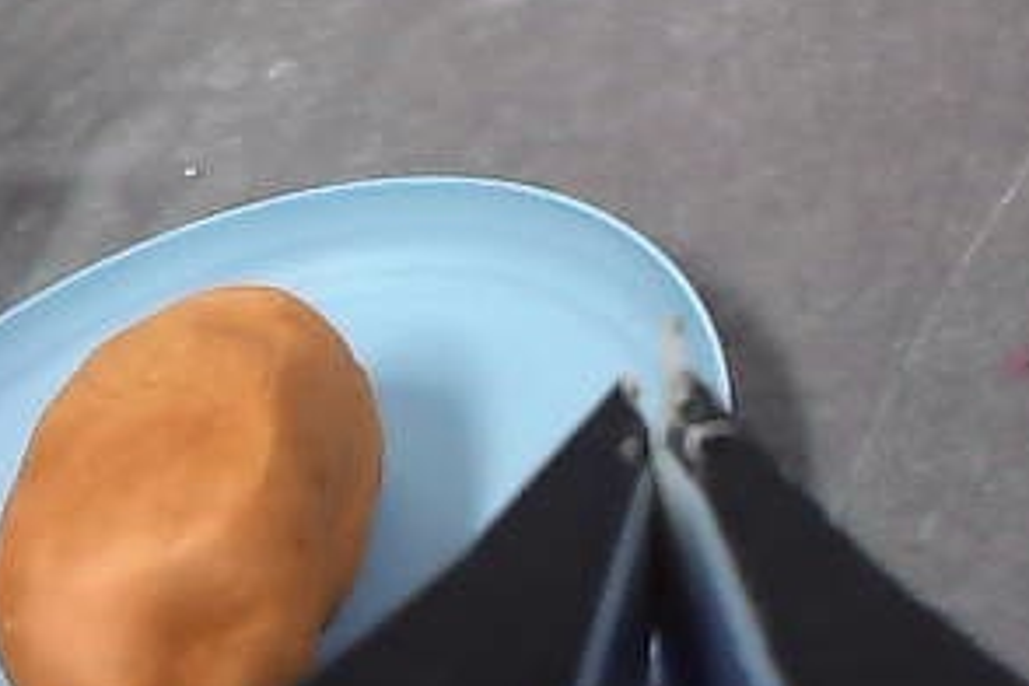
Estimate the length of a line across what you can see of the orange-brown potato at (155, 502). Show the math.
Physical span ≈ 6.1 cm
Edge pixels: (8, 502), (372, 502)
Span in the image = 372 − 8 = 364 px
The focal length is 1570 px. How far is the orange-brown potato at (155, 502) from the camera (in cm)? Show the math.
Distance = focal length × physical span ÷ span in the image = 1570 × 6.1 ÷ 364 = 26.3 cm
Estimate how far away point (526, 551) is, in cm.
9.6
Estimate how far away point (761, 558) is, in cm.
9.7
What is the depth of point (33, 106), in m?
0.507
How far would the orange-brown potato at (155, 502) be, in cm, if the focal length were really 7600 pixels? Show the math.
Distance = focal length × physical span ÷ span in the image = 7600 × 6.1 ÷ 364 = 127.4 cm
